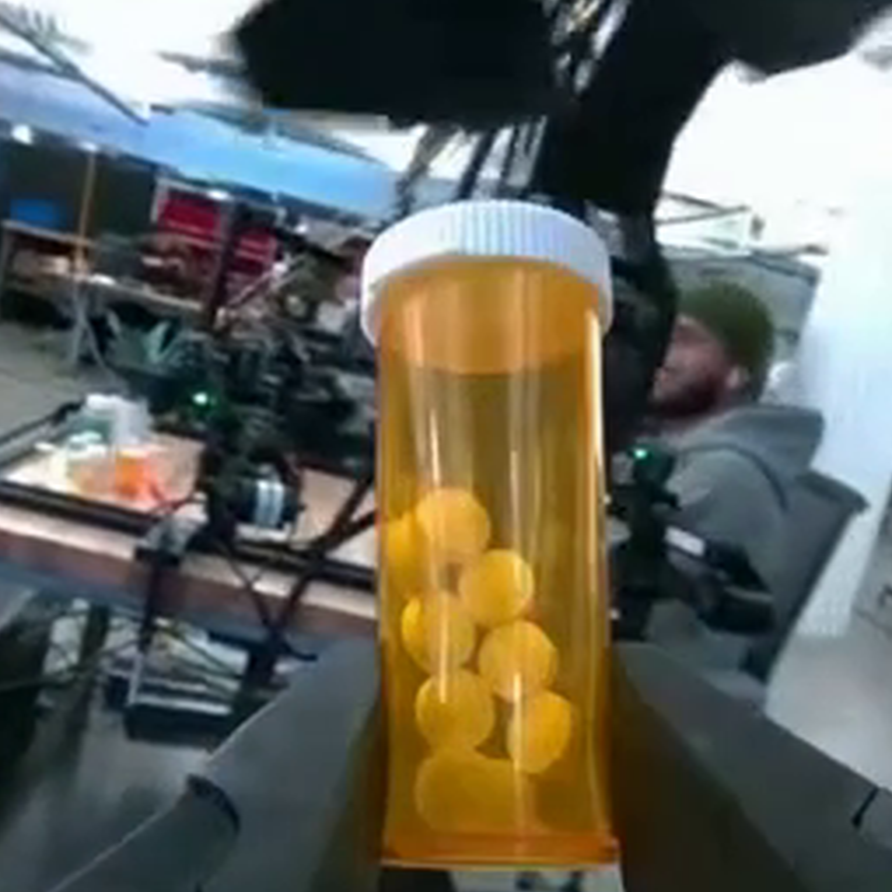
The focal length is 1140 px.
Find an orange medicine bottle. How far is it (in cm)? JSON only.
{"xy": [491, 267], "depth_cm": 10.9}
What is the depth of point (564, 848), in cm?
10.1
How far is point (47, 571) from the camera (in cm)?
151.7
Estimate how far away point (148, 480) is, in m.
1.884
